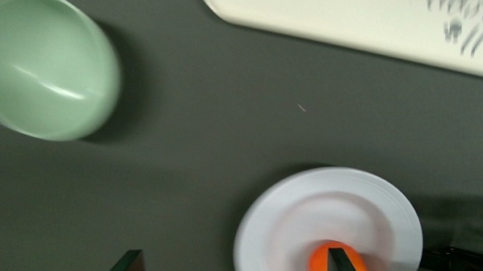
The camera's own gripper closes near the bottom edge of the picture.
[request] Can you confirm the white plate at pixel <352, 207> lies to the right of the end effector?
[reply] yes
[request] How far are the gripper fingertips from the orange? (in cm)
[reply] Roughly 24.1 centimetres.
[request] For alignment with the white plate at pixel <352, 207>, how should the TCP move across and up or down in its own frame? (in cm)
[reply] Right 12.5 centimetres and down 2.5 centimetres.
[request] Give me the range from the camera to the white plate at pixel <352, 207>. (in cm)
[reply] Roughly 37.6 centimetres.
